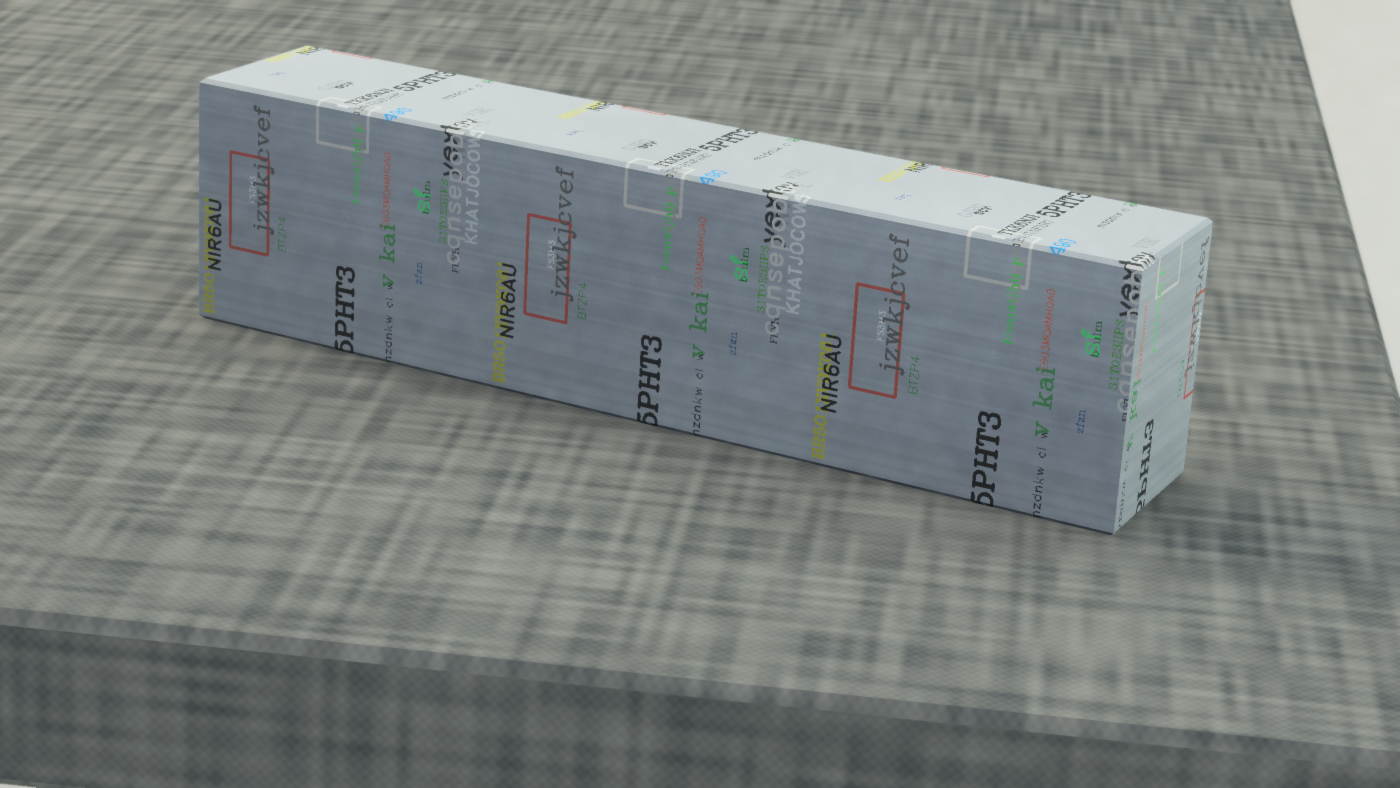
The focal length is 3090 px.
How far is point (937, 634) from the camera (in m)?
0.479
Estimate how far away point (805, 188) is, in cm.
53.6
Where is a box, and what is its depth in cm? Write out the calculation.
Location: (710, 279)
Edge pixels: (199, 193), (1193, 382)
Size in pixels = sqrt((1193 - 199)^2 + (382 - 193)^2) = 1012 px
Real size: about 19.2 cm
Distance = focal length * real size / size in pixels = 3090 * 19.2 / 1012 = 58.6 cm
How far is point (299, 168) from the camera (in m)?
0.578
